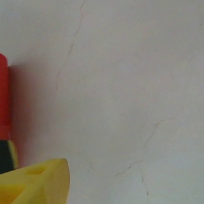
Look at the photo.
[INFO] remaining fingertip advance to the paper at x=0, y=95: 25.7 centimeters
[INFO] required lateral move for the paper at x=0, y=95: left
